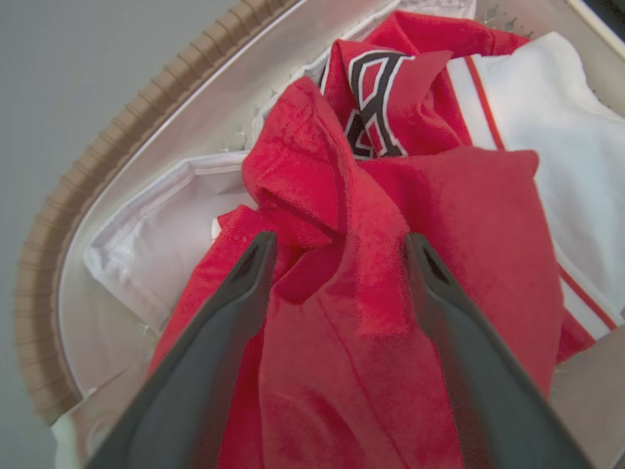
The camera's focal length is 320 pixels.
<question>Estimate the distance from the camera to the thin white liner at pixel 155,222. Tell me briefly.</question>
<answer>Maybe 14.4 cm.</answer>
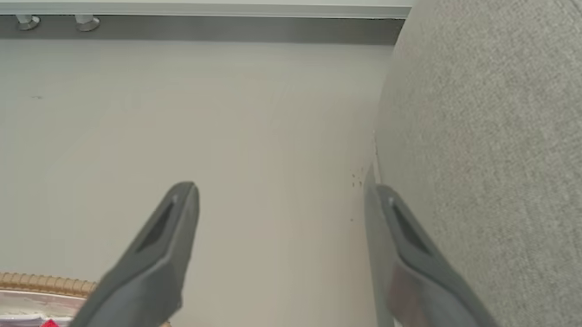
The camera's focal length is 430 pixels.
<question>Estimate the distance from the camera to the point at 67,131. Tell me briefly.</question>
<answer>Maybe 52.0 cm.</answer>
